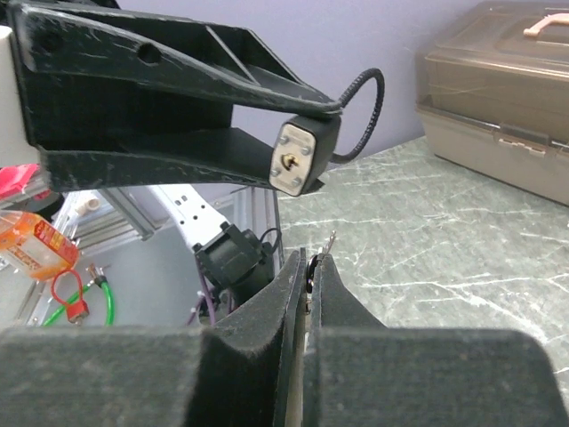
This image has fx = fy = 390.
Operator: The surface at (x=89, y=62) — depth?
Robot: 0.161 meters
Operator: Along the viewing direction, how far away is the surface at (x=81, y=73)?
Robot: 0.162 meters
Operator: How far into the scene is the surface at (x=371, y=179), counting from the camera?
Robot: 0.742 meters
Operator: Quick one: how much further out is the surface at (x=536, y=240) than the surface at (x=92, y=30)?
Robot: 0.359 meters
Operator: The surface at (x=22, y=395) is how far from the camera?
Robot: 0.032 meters
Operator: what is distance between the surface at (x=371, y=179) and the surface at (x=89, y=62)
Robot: 0.631 meters
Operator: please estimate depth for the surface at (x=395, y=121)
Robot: 0.785 meters
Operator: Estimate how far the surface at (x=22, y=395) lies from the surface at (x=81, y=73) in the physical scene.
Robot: 0.159 meters
